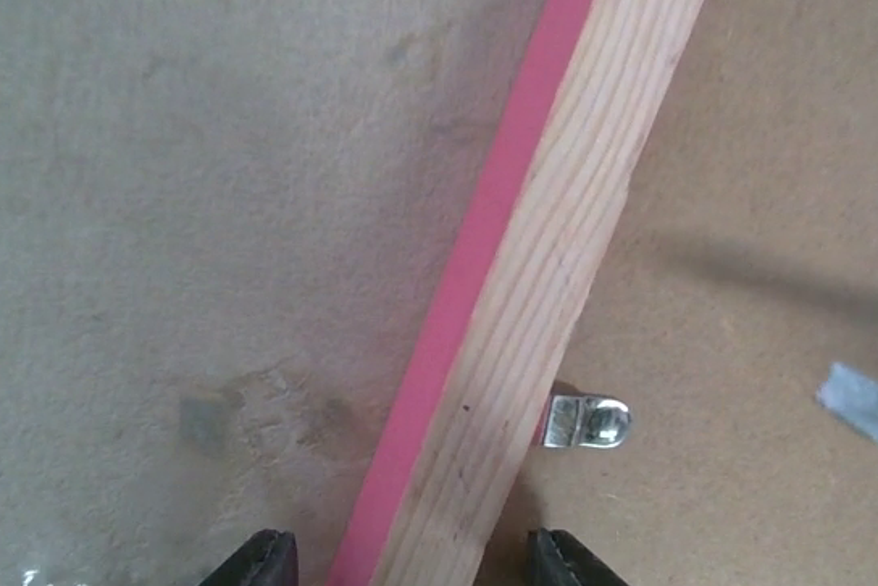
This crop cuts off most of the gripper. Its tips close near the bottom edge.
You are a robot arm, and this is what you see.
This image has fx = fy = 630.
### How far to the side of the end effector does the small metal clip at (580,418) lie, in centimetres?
2.5 right

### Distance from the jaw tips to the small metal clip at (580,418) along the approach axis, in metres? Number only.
0.010

